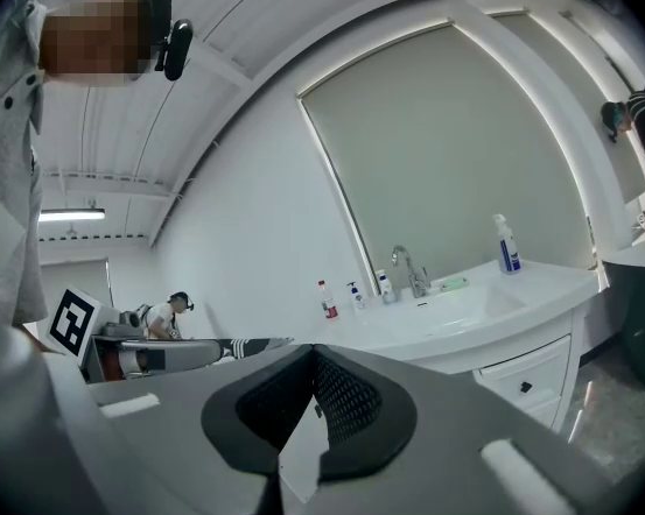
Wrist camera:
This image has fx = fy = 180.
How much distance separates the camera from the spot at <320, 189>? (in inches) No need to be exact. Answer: 40 in
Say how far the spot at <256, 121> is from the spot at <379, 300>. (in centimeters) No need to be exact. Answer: 169 cm
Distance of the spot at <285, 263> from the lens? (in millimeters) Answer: 1192 mm
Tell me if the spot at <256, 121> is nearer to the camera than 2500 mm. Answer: Yes
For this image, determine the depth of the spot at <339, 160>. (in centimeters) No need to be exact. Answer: 113 cm
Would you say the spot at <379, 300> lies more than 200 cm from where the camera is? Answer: No
